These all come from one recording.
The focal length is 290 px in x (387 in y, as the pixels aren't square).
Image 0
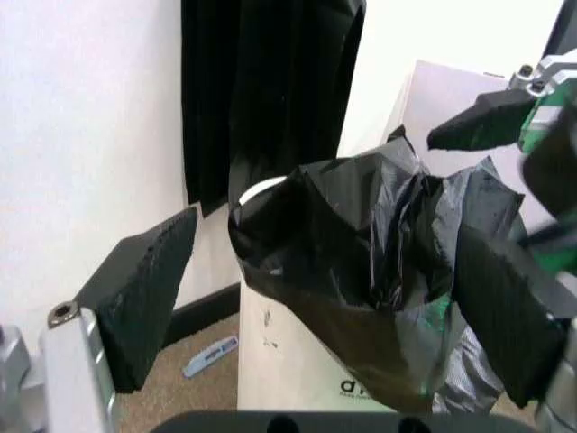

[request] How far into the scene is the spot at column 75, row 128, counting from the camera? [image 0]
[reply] about 0.332 metres
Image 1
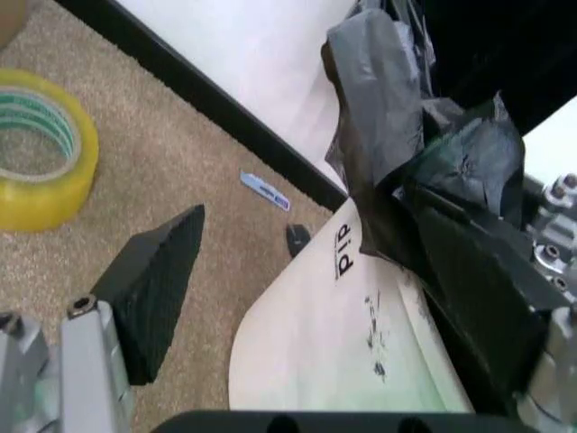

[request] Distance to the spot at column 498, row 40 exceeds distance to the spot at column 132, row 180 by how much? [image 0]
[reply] about 0.741 metres
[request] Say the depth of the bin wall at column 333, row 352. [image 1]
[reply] about 0.219 metres
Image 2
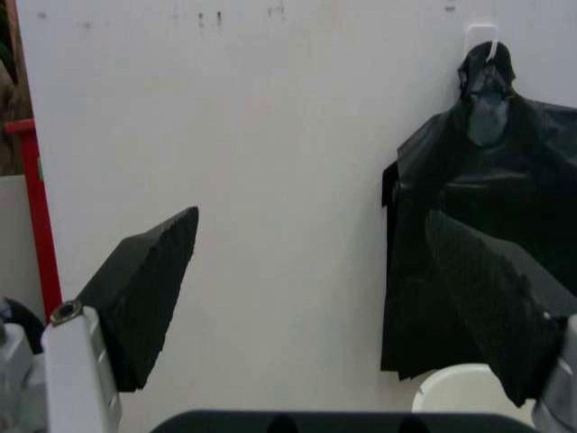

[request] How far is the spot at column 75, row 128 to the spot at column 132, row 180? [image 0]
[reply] about 0.080 metres
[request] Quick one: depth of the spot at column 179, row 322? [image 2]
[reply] about 0.556 metres
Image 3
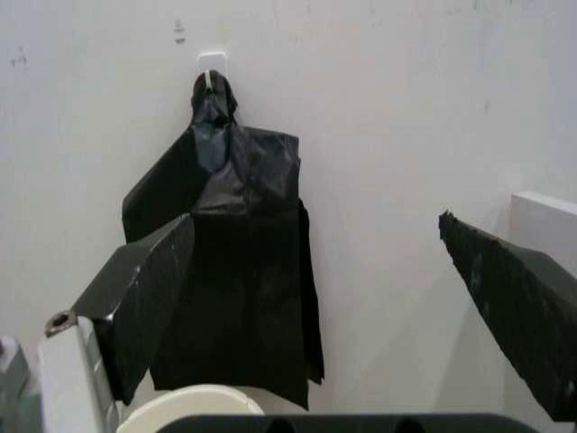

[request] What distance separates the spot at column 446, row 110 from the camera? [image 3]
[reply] about 0.486 metres
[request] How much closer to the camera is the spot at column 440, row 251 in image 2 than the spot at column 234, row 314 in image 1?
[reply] 0.293 metres
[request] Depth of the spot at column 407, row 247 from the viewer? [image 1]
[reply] about 0.158 metres
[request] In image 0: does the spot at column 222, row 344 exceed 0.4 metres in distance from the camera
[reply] yes
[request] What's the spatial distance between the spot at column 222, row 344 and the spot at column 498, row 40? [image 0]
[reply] about 1.307 metres
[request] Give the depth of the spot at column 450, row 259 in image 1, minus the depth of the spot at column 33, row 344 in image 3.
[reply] -0.477 metres
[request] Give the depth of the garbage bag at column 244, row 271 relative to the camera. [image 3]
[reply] about 0.464 metres
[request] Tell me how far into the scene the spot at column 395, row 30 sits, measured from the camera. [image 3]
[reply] about 0.470 metres
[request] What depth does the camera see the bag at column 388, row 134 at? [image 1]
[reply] about 0.166 metres
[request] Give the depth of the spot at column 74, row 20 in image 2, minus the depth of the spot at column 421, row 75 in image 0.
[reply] -0.287 metres
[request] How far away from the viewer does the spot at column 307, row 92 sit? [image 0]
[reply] about 0.466 metres
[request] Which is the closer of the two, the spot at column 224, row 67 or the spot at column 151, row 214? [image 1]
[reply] the spot at column 151, row 214
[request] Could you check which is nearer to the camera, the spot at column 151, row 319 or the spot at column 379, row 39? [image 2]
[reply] the spot at column 151, row 319
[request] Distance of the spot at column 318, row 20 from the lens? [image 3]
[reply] about 0.472 metres
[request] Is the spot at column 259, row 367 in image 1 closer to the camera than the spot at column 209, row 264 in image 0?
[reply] yes
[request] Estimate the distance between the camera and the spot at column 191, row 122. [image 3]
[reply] about 0.470 metres
